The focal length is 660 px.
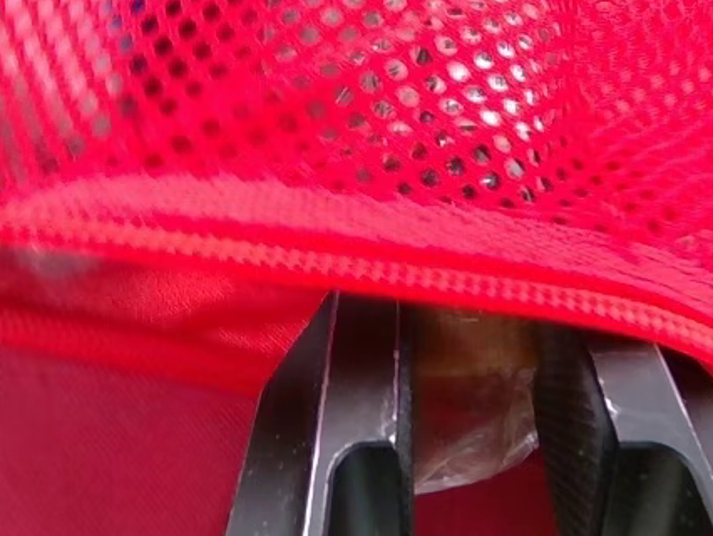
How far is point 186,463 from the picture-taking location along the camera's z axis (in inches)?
3.83

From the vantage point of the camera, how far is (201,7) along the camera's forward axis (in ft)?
0.30

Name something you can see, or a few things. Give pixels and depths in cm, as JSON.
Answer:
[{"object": "pale glossy scrap", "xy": [472, 401], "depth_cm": 7.9}]

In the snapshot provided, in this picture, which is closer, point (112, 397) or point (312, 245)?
point (312, 245)

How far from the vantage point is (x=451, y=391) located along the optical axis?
0.08m

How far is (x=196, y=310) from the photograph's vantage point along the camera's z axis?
3.61 inches

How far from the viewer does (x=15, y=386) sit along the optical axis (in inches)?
3.86

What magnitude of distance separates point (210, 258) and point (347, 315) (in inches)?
0.60

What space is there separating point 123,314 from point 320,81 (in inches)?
1.68

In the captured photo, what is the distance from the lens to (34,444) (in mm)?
101

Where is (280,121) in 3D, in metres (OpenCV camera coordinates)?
(-0.010, -0.019, 0.085)

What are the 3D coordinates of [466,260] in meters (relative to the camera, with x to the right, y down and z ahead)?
(0.012, -0.001, 0.070)

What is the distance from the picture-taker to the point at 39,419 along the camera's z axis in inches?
3.93

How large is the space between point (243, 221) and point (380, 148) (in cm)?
2.3

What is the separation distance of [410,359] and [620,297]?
23 mm

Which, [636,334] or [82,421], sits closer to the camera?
[636,334]

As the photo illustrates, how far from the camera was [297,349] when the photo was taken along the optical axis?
69 mm

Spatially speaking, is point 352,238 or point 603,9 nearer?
point 352,238
